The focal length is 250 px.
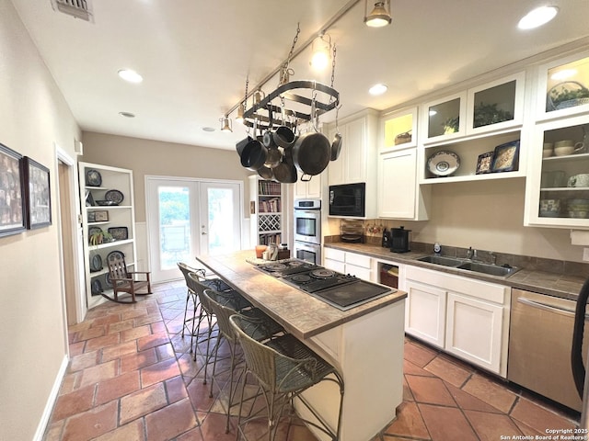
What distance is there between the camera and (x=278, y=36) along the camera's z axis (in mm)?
1675

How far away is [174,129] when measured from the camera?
3.72 m

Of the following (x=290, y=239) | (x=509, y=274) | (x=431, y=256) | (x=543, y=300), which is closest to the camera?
(x=543, y=300)

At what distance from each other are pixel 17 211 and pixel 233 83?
1.82 metres

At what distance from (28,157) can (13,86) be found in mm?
400

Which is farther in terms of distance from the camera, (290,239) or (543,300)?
(290,239)

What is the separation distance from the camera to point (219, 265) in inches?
91.9

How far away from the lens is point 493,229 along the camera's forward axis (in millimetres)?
2492

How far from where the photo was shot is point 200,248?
192 inches

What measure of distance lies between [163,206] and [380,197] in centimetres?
372

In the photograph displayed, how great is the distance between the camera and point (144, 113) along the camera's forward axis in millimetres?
3088

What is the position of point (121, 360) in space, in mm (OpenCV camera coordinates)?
(-1609, 1302, 2320)

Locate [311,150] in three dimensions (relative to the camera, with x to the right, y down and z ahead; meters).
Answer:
(0.11, -0.47, 1.66)

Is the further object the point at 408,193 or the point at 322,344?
the point at 408,193

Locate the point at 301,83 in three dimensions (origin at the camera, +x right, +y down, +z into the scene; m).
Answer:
(0.04, -0.79, 1.44)

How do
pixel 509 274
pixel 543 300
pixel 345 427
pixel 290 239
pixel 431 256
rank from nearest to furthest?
pixel 345 427 < pixel 543 300 < pixel 509 274 < pixel 431 256 < pixel 290 239

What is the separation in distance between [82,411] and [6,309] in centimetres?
103

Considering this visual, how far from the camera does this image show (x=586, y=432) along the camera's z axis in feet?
2.24

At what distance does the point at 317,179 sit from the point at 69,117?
3074mm

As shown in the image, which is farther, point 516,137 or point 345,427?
point 516,137

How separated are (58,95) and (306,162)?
2593 mm

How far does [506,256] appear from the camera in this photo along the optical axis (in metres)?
2.41

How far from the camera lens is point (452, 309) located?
224 centimetres
